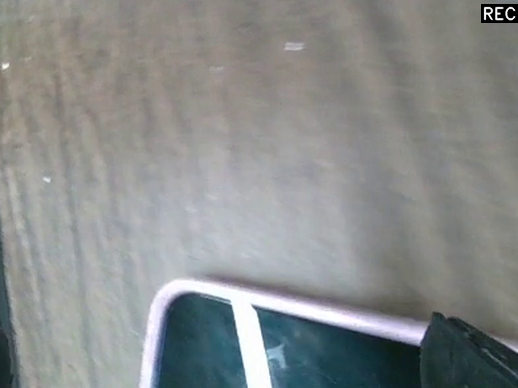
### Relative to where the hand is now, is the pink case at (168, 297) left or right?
left

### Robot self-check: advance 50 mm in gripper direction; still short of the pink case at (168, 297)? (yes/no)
yes

